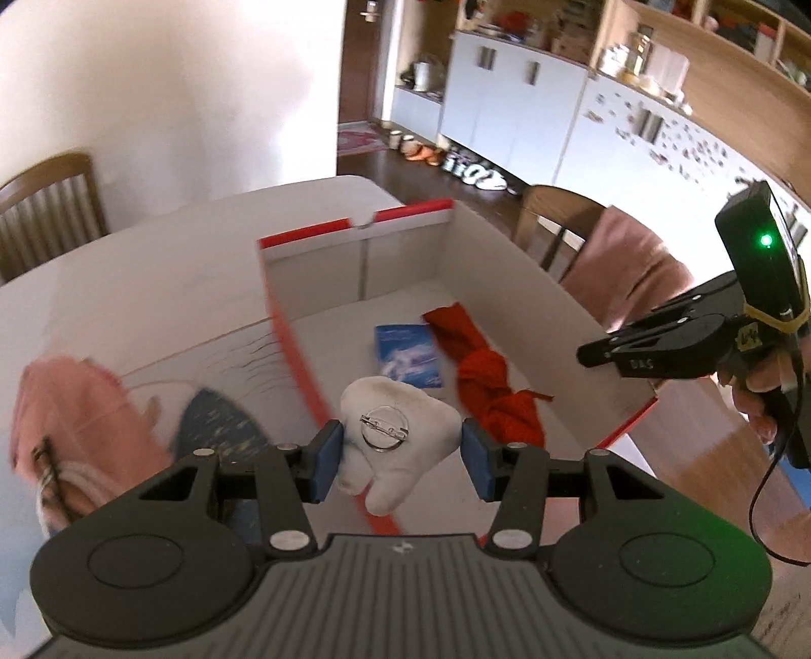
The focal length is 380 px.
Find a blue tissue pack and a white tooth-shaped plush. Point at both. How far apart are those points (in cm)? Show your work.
Blue tissue pack: at (406, 349), depth ~ 33.7 cm
White tooth-shaped plush: at (435, 424), depth ~ 14.2 cm
Gap in the image plane ~ 2.5 cm
Depth gap = 33.7 - 14.2 = 19.5 cm
Total distance = sqrt(gap in the image plane**2 + depth gap**2) = sqrt(2.5**2 + 19.5**2) = 19.7 cm
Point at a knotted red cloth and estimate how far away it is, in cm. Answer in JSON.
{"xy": [505, 412], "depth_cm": 29.2}
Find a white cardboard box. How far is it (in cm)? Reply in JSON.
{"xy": [339, 280], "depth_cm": 37.1}
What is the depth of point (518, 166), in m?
1.999
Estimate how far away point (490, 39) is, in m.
1.680
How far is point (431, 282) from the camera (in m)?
0.442
